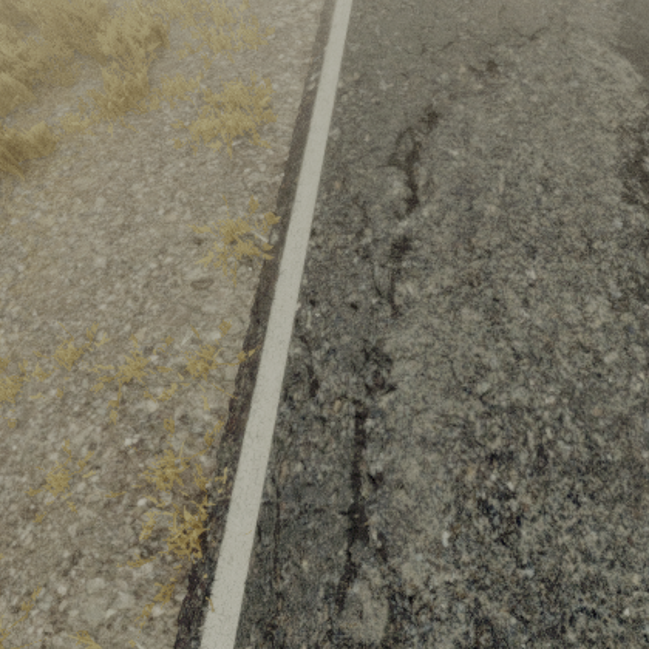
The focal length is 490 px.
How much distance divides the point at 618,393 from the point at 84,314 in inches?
138

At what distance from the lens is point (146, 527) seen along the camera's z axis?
9.59 feet

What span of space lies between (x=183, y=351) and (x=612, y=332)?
2.72 meters

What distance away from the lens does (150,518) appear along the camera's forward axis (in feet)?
9.77

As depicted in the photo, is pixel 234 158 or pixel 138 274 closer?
pixel 138 274

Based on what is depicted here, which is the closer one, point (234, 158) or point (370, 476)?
point (370, 476)

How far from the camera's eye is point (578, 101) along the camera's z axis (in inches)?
142

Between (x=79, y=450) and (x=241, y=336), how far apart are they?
114 cm

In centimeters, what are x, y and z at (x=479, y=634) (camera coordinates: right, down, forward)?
(73, 140, 239)

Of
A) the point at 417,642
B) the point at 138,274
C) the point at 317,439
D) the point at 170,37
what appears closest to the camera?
the point at 417,642

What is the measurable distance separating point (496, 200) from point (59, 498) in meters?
3.31

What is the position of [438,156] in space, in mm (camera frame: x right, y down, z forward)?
(883, -1303, 3616)

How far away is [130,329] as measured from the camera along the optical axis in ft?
11.8

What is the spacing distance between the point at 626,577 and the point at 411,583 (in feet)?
3.32

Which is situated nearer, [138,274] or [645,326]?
[645,326]

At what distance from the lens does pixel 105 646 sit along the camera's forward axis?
9.20 ft

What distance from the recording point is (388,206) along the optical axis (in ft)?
11.5

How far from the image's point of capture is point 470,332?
2.99 meters

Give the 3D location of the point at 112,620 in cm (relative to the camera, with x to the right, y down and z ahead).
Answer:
(-105, 147, 286)

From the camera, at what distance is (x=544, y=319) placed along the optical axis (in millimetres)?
2933

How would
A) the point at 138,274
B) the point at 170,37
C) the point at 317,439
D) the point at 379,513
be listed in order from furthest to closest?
the point at 170,37 > the point at 138,274 > the point at 317,439 > the point at 379,513

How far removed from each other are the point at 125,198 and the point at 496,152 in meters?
2.98

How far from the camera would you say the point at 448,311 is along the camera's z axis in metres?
3.07
